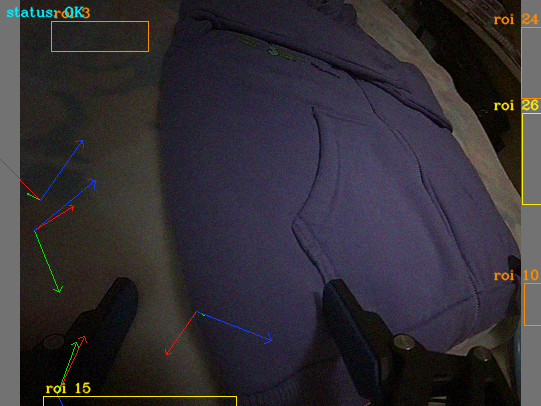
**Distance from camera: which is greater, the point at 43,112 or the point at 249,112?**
point at 249,112

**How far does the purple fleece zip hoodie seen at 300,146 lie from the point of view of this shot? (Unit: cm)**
21.3

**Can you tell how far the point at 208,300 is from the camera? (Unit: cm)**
12.3

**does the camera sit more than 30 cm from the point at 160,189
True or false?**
False

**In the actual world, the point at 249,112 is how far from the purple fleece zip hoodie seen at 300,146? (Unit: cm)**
4.5

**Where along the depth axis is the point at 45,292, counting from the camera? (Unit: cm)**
9.9

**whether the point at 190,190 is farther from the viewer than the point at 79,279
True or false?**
True

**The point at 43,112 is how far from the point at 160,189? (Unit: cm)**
9.7

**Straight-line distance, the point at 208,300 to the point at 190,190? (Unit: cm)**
5.8

